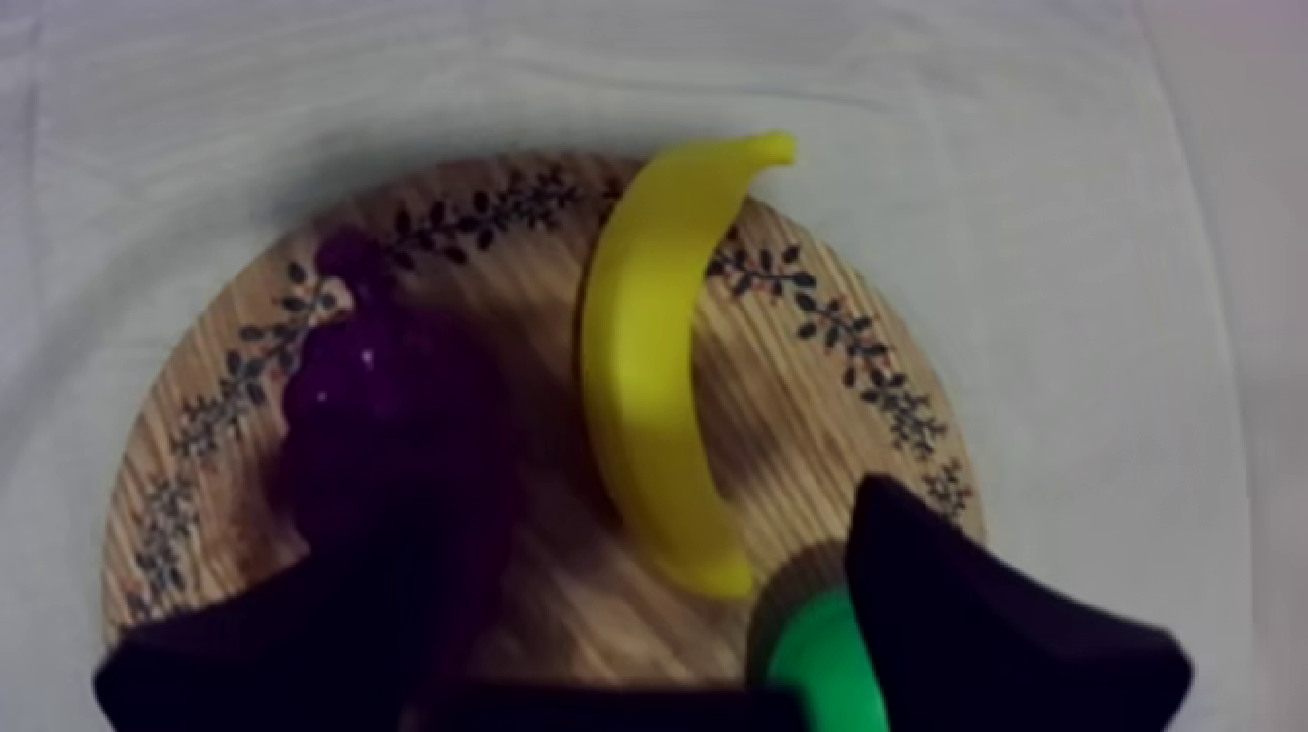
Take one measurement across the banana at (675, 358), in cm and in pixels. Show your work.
Physical size ≈ 12.7 cm
Endpoints: (655, 563), (697, 143)
Apparent size = √((697 − 655)² + (563 − 143)²) = 422 px
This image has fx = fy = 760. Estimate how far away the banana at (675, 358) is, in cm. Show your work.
Depth = focal length × physical size / apparent size = 760 × 12.7 / 422 = 22.9 cm
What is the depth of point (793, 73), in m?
0.261
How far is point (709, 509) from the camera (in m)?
0.216
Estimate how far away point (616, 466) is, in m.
0.210
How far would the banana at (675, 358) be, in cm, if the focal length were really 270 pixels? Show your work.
Depth = focal length × physical size / apparent size = 270 × 12.7 / 422 = 8.1 cm
